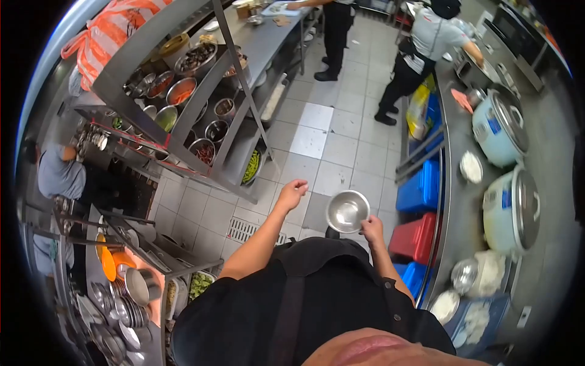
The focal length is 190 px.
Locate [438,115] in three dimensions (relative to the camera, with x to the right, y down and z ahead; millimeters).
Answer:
(1164, -539, 1235)

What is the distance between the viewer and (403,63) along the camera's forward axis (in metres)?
1.07

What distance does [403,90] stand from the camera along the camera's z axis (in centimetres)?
132.9

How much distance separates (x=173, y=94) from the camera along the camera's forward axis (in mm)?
482

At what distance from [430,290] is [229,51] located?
127.3 centimetres

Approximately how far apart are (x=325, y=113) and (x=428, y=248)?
1472mm

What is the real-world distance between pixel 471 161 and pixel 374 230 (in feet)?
2.17

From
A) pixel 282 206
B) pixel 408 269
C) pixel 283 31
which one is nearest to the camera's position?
pixel 282 206

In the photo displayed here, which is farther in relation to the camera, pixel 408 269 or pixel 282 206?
pixel 408 269

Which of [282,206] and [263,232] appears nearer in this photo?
[263,232]

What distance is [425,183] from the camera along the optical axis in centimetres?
100.4

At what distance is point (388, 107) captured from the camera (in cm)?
163.2

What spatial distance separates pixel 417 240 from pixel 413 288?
292 mm

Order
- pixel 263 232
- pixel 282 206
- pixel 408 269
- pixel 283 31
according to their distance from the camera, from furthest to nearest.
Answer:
pixel 283 31 > pixel 408 269 > pixel 282 206 > pixel 263 232

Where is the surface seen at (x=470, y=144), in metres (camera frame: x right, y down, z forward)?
(0.955, -0.194, 0.730)

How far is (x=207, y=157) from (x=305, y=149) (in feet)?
3.43

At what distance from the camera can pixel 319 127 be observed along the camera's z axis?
1.72 metres

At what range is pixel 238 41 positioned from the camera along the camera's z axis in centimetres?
113.4

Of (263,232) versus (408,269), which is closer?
(263,232)

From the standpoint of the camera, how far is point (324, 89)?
1868 mm

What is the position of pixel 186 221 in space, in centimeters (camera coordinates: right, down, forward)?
(-113.3, 42.4, 153.0)

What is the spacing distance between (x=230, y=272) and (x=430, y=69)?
1606mm

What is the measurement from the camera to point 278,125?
1.72 m
